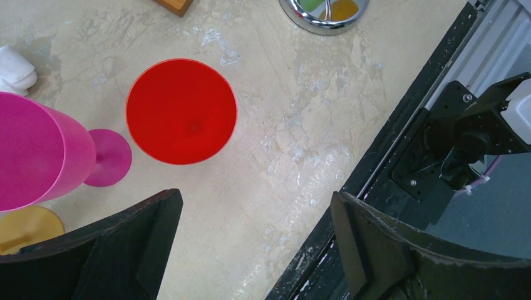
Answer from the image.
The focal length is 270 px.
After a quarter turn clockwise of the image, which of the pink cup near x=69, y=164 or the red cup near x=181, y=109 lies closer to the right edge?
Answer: the red cup
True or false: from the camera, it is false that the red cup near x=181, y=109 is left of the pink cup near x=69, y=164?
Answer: true
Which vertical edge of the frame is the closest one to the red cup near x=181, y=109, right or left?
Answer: left
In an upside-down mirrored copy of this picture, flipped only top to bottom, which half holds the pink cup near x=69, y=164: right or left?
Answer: left
